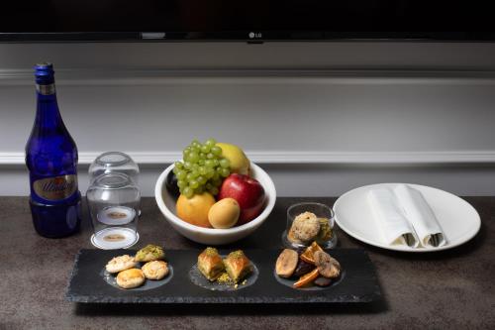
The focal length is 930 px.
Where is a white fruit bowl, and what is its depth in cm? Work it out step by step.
Location: (212, 232)
Endpoints: (163, 214), (272, 209)
Size in pixels = √((272 − 163)² + (214 − 209)²) = 109 px
Actual size ≈ 17.8 cm
Distance from the camera = focal length × actual size / size in pixels = 930 × 17.8 / 109 = 151.9 cm
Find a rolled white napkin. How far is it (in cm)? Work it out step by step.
Location: (420, 216)
Endpoints: (400, 184), (439, 246)
Size in pixels = √((439 − 400)² + (246 − 184)²) = 73 px
Actual size ≈ 12.4 cm
Distance from the camera = focal length × actual size / size in pixels = 930 × 12.4 / 73 = 158.0 cm
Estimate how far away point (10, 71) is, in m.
1.70
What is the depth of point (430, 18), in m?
1.61
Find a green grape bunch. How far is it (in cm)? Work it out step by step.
Location: (201, 168)
Endpoints: (184, 194), (216, 141)
Size in pixels = √((216 − 184)² + (194 − 141)²) = 62 px
Actual size ≈ 10.3 cm
Distance from the camera = focal length × actual size / size in pixels = 930 × 10.3 / 62 = 154.5 cm
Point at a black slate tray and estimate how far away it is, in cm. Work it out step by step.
Location: (194, 293)
Endpoints: (69, 284), (378, 284)
Size in pixels = 378 − 69 = 309 px
Actual size ≈ 47.6 cm
Distance from the camera = focal length × actual size / size in pixels = 930 × 47.6 / 309 = 143.3 cm
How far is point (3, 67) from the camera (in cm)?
170.0
